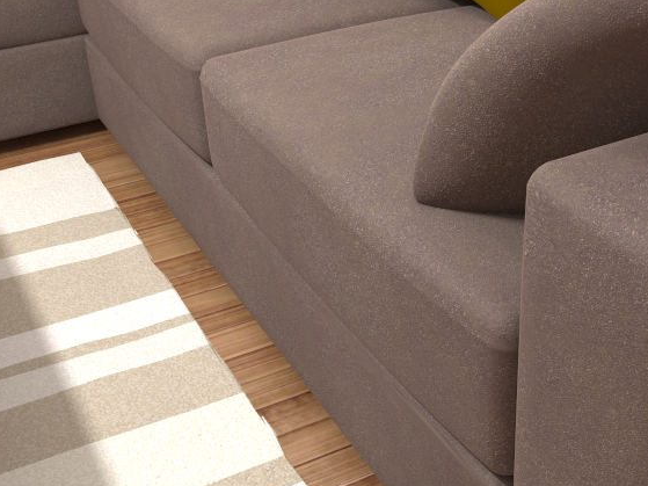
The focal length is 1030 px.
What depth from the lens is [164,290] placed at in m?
2.25

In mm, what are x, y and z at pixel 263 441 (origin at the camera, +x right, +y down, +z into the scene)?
(-104, 346, 1808)

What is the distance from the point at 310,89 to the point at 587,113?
70 cm

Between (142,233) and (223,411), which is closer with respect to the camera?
(223,411)

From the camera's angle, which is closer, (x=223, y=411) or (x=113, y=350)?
(x=223, y=411)

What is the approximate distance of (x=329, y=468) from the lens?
1.74 m

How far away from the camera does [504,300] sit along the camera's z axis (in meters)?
1.17

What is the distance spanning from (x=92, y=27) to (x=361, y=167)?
4.64 ft

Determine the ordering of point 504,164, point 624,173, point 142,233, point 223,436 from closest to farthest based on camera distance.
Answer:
1. point 624,173
2. point 504,164
3. point 223,436
4. point 142,233

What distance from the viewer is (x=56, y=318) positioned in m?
2.19

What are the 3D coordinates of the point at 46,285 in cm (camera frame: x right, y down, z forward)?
(-61, 9, 230)

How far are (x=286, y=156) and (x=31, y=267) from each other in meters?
1.00

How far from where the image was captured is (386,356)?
1.43m

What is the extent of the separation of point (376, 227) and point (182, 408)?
0.71 meters

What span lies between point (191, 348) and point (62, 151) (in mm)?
1090

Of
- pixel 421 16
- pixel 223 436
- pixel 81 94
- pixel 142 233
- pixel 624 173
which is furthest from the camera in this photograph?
pixel 81 94

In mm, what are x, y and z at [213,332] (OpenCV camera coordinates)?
(-223, 182, 2114)

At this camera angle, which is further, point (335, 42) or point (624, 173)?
point (335, 42)

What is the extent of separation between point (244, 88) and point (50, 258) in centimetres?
84

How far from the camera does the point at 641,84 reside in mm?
1035

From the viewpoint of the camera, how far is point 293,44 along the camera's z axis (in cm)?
194

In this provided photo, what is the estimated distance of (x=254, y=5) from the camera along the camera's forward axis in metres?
2.13

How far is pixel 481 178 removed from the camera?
127 centimetres
